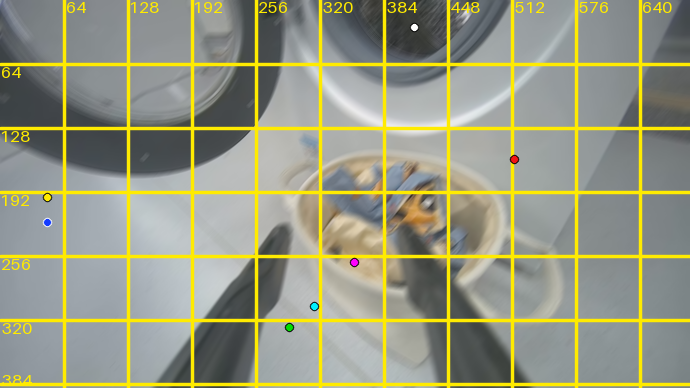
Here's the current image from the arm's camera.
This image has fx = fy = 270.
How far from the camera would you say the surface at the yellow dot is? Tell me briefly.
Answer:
105.2 centimeters from the camera.
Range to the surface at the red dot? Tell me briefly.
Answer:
Somewhere near 36.4 centimeters.
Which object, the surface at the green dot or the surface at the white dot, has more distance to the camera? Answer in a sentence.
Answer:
The surface at the white dot is the more distant one.
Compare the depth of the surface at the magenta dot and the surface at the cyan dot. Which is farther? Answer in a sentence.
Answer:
The surface at the cyan dot is the more distant one.
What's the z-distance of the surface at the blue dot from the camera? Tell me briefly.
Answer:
90.5 centimeters from the camera.
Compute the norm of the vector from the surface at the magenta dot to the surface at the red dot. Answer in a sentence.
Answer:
They're about 26.1 centimeters apart.
